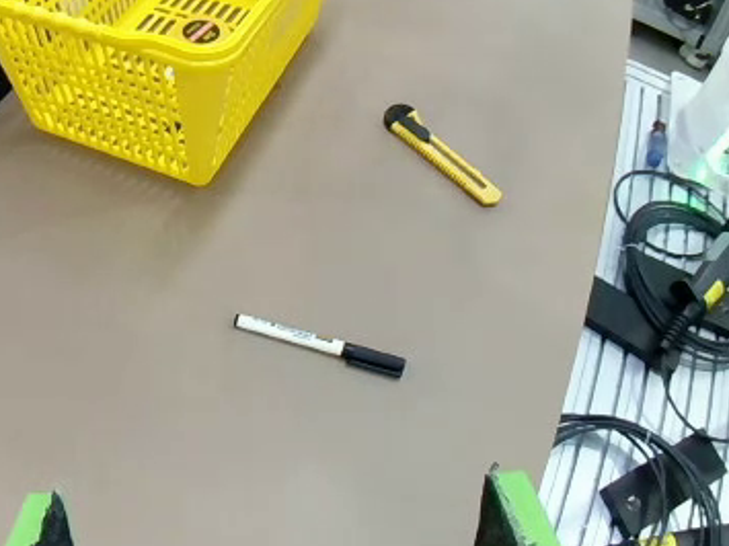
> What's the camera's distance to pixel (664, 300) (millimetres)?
830 millimetres
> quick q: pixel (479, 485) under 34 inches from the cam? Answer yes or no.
Yes
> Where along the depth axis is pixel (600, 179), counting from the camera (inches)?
29.1 inches
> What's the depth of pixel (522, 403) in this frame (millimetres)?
582 millimetres
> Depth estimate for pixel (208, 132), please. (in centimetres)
56.2 centimetres
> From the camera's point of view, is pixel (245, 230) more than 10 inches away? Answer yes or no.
Yes
